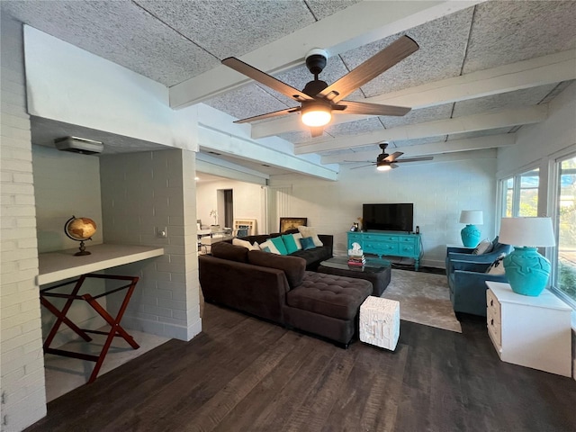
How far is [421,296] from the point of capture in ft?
12.5

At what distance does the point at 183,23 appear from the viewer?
151 cm

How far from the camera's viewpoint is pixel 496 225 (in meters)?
4.98

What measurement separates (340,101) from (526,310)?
2.47m

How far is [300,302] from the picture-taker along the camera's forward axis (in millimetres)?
2750

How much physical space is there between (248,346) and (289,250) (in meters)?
2.83

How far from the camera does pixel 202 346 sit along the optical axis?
8.34ft

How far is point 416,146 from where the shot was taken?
479 cm

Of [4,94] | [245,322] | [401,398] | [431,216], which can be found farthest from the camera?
[431,216]

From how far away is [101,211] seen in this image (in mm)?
3006

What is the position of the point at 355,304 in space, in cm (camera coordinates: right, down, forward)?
(72, 95, 256)

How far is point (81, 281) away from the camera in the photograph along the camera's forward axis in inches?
94.4

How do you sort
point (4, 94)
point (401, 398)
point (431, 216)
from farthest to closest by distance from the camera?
point (431, 216), point (401, 398), point (4, 94)

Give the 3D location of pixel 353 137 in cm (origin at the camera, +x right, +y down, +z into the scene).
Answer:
(111, -134, 407)

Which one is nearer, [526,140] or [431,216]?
[526,140]

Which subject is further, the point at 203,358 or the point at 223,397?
the point at 203,358

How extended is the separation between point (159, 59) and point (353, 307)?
9.38ft

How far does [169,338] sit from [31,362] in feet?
3.98

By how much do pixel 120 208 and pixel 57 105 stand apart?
1459 mm

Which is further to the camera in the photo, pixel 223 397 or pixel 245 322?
pixel 245 322

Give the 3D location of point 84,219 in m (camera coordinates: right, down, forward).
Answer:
(-1.95, 0.03, 2.29)

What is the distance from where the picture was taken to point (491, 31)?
1.63m

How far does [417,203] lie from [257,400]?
5438mm
